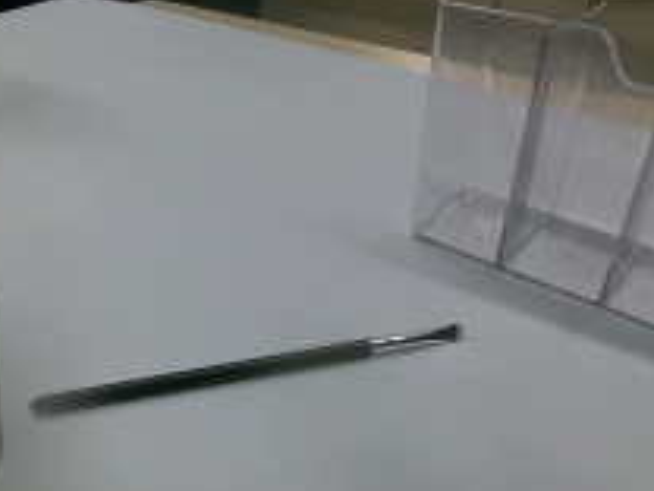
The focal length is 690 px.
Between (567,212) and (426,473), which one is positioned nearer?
(426,473)

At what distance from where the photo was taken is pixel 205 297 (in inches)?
10.43

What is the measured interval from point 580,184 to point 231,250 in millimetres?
139

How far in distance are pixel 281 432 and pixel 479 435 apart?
6.1 cm

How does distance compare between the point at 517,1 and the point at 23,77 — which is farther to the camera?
the point at 23,77

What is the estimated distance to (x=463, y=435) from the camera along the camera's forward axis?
21.1 cm

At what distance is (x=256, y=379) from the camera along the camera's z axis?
22.8 cm

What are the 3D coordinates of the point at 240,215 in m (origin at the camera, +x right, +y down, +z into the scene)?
(-0.041, -0.014, 0.319)

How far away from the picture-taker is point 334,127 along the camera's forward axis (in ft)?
1.345

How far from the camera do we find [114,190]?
0.335 metres

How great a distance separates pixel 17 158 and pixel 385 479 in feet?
0.905

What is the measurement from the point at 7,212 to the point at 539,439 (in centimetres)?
25.0

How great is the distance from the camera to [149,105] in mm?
432

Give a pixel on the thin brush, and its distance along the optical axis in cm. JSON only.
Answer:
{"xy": [246, 366], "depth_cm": 22.9}

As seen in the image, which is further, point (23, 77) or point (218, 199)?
point (23, 77)

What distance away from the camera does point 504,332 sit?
0.834ft

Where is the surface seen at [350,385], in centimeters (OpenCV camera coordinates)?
(0.7, 4.7, 22.7)

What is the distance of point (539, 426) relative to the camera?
215 millimetres

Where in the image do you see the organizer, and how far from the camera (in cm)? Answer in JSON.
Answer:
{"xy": [639, 143], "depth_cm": 23.3}
